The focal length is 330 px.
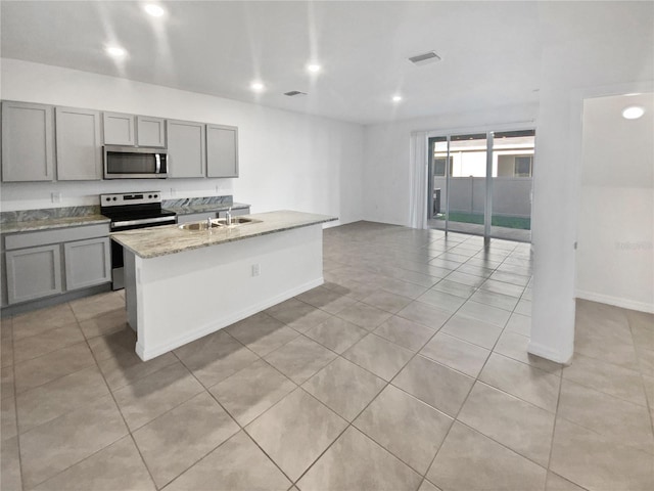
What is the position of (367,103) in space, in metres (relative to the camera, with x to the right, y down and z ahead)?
(0.73, -2.57, 6.05)

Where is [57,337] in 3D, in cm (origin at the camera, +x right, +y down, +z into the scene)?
(-236, 80, 292)

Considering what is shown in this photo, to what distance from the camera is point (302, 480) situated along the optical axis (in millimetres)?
1555

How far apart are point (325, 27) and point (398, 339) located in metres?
2.79

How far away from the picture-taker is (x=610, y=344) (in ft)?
9.04

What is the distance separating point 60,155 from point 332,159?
5.41m

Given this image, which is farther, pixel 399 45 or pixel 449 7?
pixel 399 45

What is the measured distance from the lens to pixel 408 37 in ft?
10.3

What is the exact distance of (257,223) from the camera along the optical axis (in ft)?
11.3

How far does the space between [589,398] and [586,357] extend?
0.58 meters

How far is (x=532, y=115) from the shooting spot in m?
6.25

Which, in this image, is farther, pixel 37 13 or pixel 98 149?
pixel 98 149

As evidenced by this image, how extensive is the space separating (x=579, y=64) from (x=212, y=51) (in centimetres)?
326

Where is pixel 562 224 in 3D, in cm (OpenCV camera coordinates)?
(168, -15, 238)

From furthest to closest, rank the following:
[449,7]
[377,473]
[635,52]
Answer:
[449,7]
[635,52]
[377,473]

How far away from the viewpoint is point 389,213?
8578 millimetres

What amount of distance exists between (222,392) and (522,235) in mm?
6979

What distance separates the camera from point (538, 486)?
4.97ft

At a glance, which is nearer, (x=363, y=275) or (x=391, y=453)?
(x=391, y=453)

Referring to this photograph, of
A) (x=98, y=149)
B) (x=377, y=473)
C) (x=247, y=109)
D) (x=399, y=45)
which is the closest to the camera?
(x=377, y=473)

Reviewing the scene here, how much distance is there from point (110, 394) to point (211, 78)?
12.8ft

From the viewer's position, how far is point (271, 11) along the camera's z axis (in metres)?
2.67

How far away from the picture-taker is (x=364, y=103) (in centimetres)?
605
